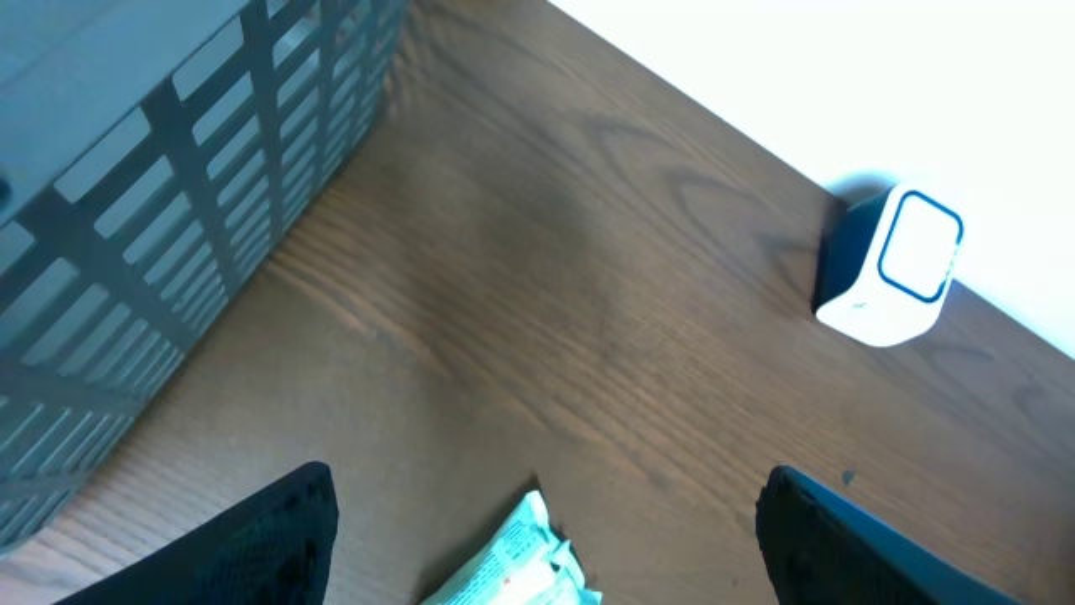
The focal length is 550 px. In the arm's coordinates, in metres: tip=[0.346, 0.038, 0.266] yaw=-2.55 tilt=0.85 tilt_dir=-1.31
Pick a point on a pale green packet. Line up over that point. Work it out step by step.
Pale green packet: pixel (524, 572)
Where the gripper would land: (383, 490)
Gap right in the picture: about 0.086 m
Gap up in the picture: about -0.047 m
Picture right, in the arm's axes = (cos(yaw), sin(yaw)) = (cos(-2.55), sin(-2.55)) = (-0.830, -0.558)
Picture up, in the arm's axes = (-sin(yaw), cos(yaw)) = (0.558, -0.830)
Move = gap right * picture right + gap up * picture up = 0.086 * (-0.830, -0.558) + (-0.047) * (0.558, -0.830) = (-0.098, -0.009) m
Target = tip + move = (0.346, 0.038) + (-0.098, -0.009) = (0.248, 0.029) m
Length of the move = sqrt((-0.098)^2 + (-0.009)^2) = 0.098 m
Lined up to begin with (within 0.02 m)? 0.098 >= 0.02, so no
